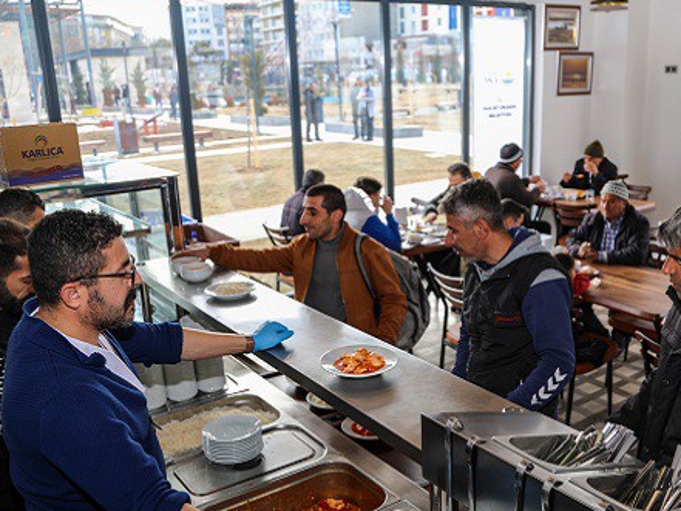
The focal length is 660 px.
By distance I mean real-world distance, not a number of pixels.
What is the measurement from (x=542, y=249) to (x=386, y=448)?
1.05 m

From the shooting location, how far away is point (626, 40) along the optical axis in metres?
8.97

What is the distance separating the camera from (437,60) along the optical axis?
8.69 metres

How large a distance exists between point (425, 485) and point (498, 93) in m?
7.64

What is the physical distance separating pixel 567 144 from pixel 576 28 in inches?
63.9

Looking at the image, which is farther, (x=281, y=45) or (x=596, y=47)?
(x=596, y=47)

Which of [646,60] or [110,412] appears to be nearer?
[110,412]

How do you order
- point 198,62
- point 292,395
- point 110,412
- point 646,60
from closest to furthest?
point 110,412
point 292,395
point 198,62
point 646,60

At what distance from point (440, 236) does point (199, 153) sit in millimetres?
2715

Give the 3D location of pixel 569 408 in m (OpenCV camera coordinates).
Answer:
(1.60, 1.07, 4.54)

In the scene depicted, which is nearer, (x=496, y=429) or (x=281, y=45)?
(x=496, y=429)

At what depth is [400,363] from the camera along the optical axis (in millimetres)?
2454

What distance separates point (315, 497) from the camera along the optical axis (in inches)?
100

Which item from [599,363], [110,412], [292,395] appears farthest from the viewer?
[599,363]

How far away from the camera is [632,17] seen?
29.2 feet

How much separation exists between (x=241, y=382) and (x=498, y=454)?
6.55 feet

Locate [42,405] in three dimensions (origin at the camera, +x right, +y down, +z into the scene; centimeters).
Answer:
(-70, 36, 163)

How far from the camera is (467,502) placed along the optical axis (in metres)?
1.68

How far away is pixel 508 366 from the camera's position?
9.23 ft

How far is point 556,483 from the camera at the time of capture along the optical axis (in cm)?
140

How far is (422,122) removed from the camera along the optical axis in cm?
878

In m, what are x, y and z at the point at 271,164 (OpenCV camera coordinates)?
(-0.82, -1.09, 7.99)

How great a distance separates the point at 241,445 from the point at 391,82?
650 centimetres
